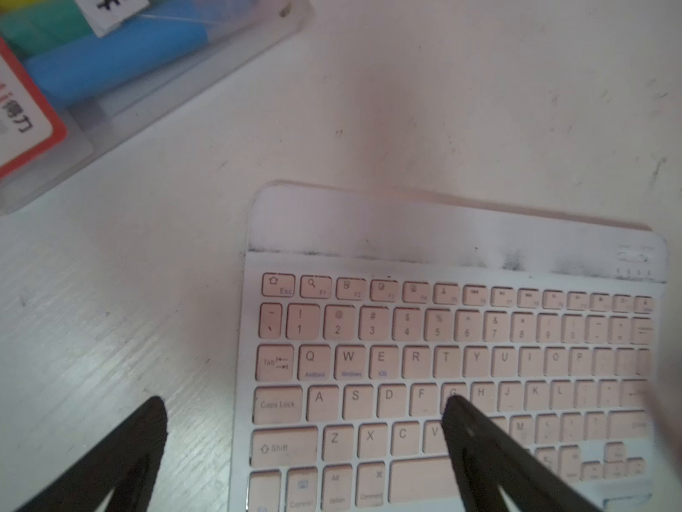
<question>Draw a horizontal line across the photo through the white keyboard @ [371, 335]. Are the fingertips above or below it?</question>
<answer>Below.</answer>
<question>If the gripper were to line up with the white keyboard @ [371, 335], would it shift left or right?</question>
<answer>Right.</answer>
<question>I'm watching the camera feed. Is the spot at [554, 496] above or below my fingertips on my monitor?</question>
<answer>Below.</answer>
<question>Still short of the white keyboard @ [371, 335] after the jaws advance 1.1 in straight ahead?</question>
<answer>Yes.</answer>
